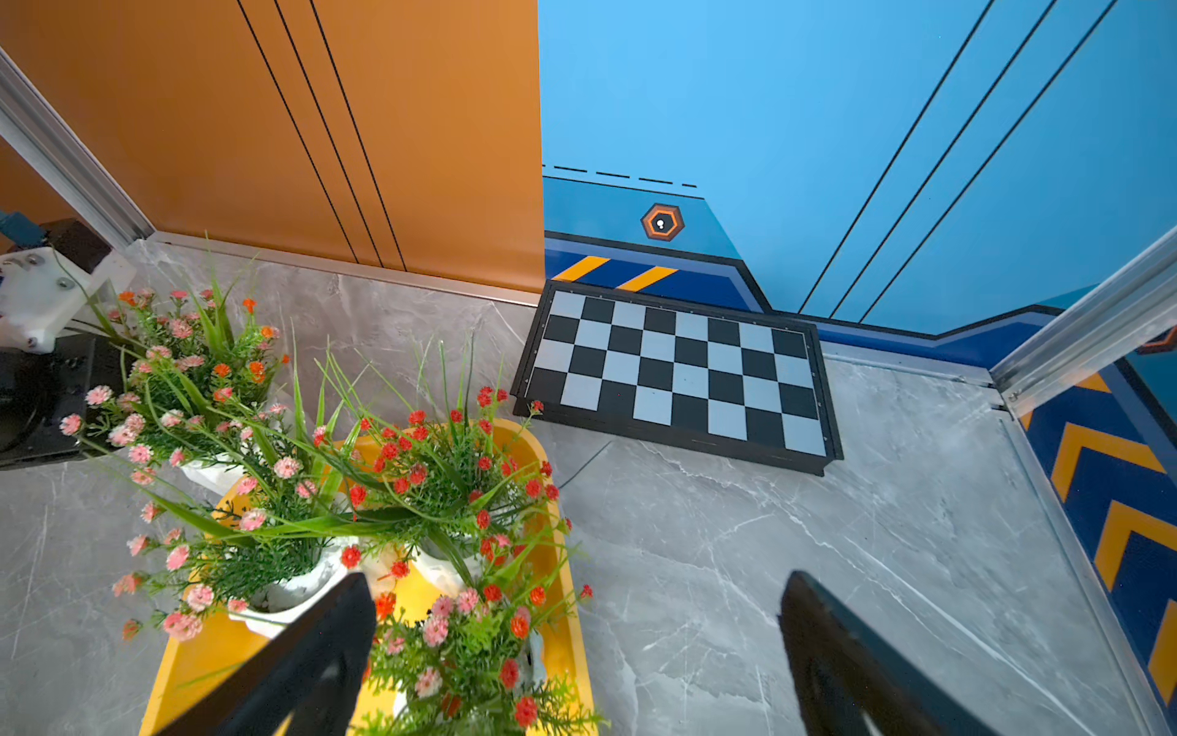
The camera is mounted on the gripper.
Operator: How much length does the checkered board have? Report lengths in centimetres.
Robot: 31.5 cm.
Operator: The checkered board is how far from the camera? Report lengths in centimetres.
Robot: 42.8 cm.
